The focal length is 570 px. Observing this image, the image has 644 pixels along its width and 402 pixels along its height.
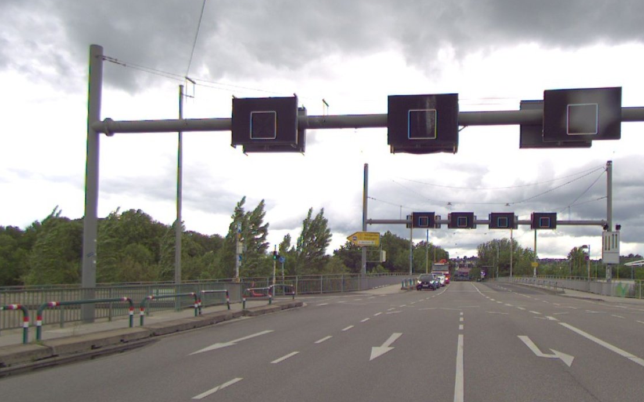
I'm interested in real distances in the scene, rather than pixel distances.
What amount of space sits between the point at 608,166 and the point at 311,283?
24743 millimetres

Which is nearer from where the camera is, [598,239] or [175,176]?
[175,176]

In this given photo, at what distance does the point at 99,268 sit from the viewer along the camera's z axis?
5323cm

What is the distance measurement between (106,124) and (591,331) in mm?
14749

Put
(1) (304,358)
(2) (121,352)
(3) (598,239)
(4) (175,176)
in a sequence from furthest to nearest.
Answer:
1. (3) (598,239)
2. (4) (175,176)
3. (2) (121,352)
4. (1) (304,358)

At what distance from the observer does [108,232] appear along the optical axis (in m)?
46.9

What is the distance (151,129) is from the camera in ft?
56.0

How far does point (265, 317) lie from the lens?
62.2 ft

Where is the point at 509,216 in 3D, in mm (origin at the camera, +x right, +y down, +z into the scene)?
(14980, 1111, 44820)

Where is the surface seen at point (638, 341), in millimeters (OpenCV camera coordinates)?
(7423, 3158, 12682)

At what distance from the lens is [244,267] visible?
1690 inches

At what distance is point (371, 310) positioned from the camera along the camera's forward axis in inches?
890

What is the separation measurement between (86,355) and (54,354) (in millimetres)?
824

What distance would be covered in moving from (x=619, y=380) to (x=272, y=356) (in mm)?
5895

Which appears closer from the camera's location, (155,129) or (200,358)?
(200,358)

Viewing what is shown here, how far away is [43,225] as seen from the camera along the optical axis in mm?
48301

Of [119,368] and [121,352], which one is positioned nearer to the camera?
[119,368]

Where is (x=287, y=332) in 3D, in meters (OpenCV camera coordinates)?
(-0.91, 3.28, 14.69)

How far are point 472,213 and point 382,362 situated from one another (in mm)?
38676

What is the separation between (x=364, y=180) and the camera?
48271mm

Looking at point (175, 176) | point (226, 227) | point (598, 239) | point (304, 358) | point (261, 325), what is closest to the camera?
point (304, 358)

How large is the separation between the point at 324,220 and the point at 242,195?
38.9ft

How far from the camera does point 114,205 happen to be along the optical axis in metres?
48.2
